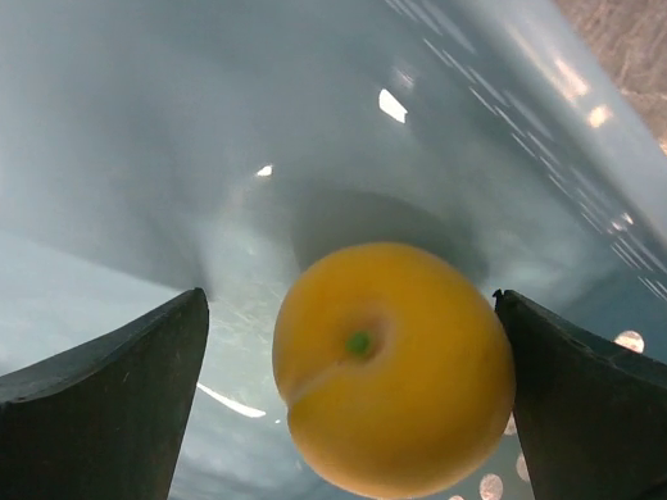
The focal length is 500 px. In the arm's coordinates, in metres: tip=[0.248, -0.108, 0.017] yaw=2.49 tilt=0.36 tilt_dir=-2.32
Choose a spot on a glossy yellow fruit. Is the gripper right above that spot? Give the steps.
Glossy yellow fruit: at (394, 375)
Going straight down, the gripper lands at: (349, 296)
Error right in the image ≈ 0.009 m
Error up in the image ≈ 0.010 m, ignoring height (the point only appears below the landing spot because of the viewpoint)
Image right, in the arm's axes = (cos(yaw), sin(yaw)) = (cos(2.49), sin(2.49)) = (-0.795, 0.606)
Image up, in the arm's axes = (-sin(yaw), cos(yaw)) = (-0.606, -0.795)
Move = error right × image right + error up × image up = 0.009 × (-0.795, 0.606) + 0.010 × (-0.606, -0.795) = (-0.013, -0.002) m
Goal = tip + move = (0.248, -0.108) + (-0.013, -0.002) = (0.235, -0.110) m
Length of the move = √((-0.013)² + (-0.002)²) = 0.013 m
Lined up (within 0.02 m)? 0.013 < 0.02, so yes
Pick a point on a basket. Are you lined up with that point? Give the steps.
Basket: at (137, 125)
Going straight down, the gripper lands at: (349, 296)
Error right in the image ≈ -0.053 m
Error up in the image ≈ 0.051 m
Image right, in the arm's axes = (cos(yaw), sin(yaw)) = (cos(2.49), sin(2.49)) = (-0.795, 0.606)
Image up, in the arm's axes = (-sin(yaw), cos(yaw)) = (-0.606, -0.795)
Move = error right × image right + error up × image up = -0.053 × (-0.795, 0.606) + 0.051 × (-0.606, -0.795) = (0.011, -0.073) m
Goal = tip + move = (0.248, -0.108) + (0.011, -0.073) = (0.259, -0.181) m
Length of the move = √(0.011² + (-0.073)²) = 0.074 m
Lined up (within 0.02 m)? 0.074 ≥ 0.02, so no
